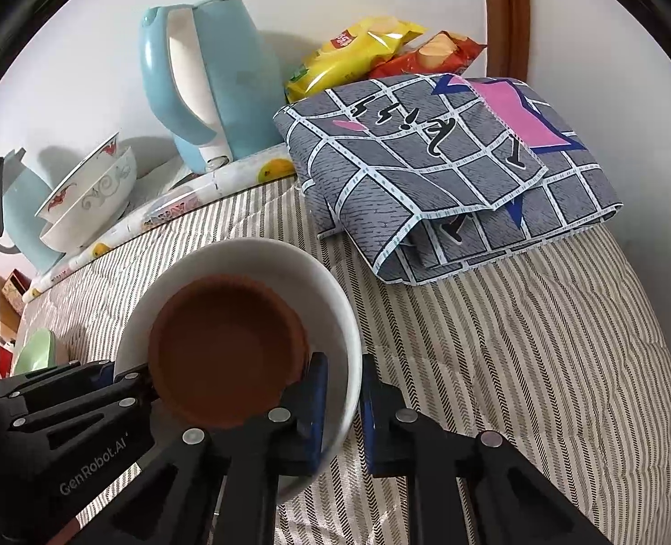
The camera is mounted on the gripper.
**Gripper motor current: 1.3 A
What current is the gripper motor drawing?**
The gripper motor is drawing 1.3 A.

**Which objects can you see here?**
I can see bowls, a folded cloth, blue jugs, snack packets, a rolled-up patterned sheet and a black gripper on a striped cloth.

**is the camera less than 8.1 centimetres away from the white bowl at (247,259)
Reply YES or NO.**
NO.

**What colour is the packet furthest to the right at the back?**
Mostly red-orange.

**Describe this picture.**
A black robot gripper reaches over a pale bowl with a smaller brown one inside it, on a striped cloth with household items around the back edge.

